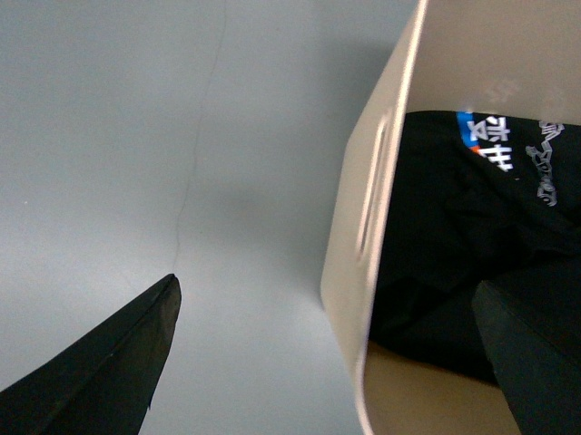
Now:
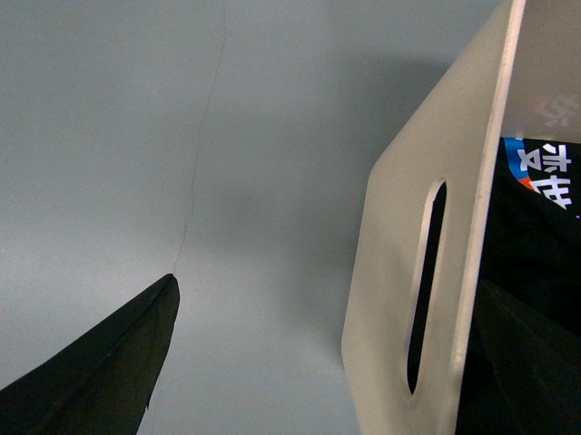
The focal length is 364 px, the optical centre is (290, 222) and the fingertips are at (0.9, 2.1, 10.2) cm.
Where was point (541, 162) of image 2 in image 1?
[487, 132]
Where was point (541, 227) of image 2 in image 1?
[486, 186]
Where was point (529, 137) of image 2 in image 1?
[477, 111]
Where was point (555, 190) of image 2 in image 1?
[499, 157]
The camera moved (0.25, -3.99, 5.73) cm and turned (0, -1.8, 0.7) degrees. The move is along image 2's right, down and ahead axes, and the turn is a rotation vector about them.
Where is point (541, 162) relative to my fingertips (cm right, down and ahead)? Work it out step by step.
Same point in image 1: (487, 132)
Lens distortion: small
With the camera's turn undone = (487, 132) rotated by (0, 1.8, -0.7) degrees = (501, 128)
Disparity in x = 501 - 541 = -40 px
Pixels from centre = 501 - 290 = 211 px
Depth = (focal length * move right - pixels from centre * move ahead) / disparity = (364 * 0.25 - 211 * 5.73) / (-40) = (91 - 1209.03) / (-40) = -1118.03 / (-40) = 28.0 cm
Right of the camera ~ 19.6 cm
Down from the camera ~ -4.7 cm
From the fingertips = (right, down, depth) - fingertips = (19.6, -4.7, 28.0) - (0.9, 2.1, 10.2) = (18.7, -6.8, 17.8) cm
Would the fingertips close on that exact spot? no
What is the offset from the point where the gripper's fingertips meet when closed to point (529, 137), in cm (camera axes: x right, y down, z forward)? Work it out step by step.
Same point in image 1: (477, 111)
Lens distortion: small
With the camera's turn undone = (477, 111) rotated by (0, 1.8, -0.7) degrees = (490, 107)
Disparity in x = 490 - 529 = -39 px
Pixels from centre = 490 - 290 = 200 px
Depth = (focal length * move right - pixels from centre * move ahead) / disparity = (364 * 0.25 - 200 * 5.73) / (-39) = (91 - 1146) / (-39) = -1055 / (-39) = 27.1 cm
Right of the camera ~ 18.1 cm
Down from the camera ~ -6.5 cm
From the fingertips = (right, down, depth) - fingertips = (18.1, -6.5, 27.1) - (0.9, 2.1, 10.2) = (17.2, -8.6, 16.9) cm
Would the fingertips close on that exact spot? no
